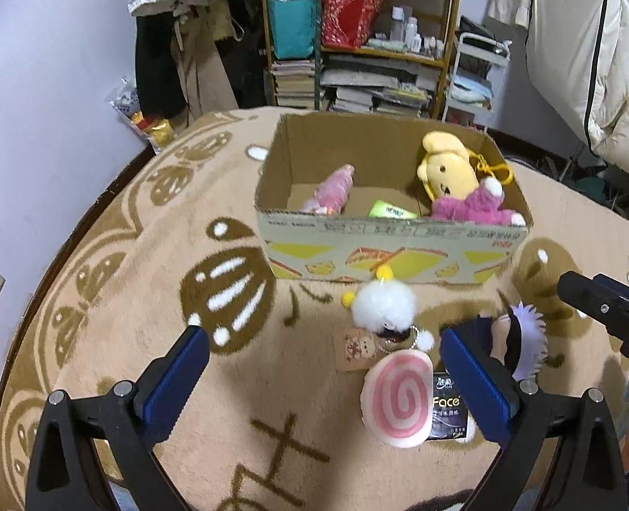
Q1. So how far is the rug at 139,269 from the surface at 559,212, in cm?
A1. Roughly 65.5 cm in a straight line.

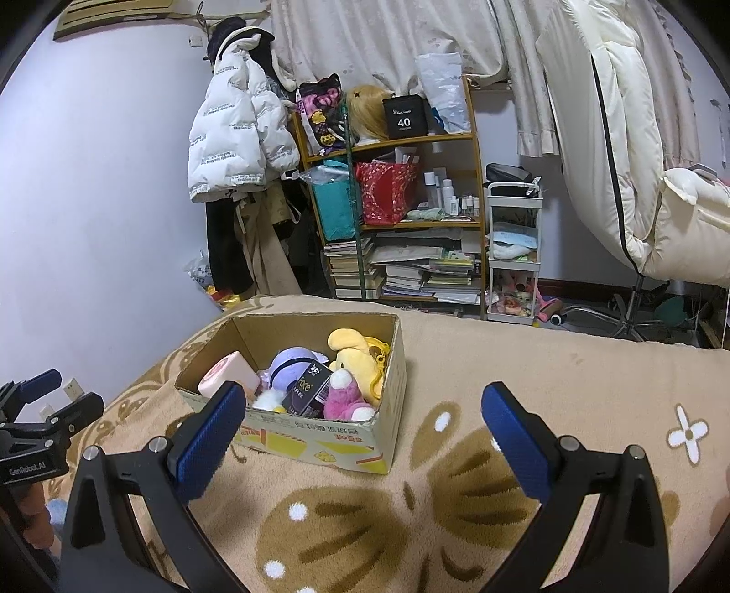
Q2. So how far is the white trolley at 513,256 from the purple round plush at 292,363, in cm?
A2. Roughly 86.6 cm in a straight line.

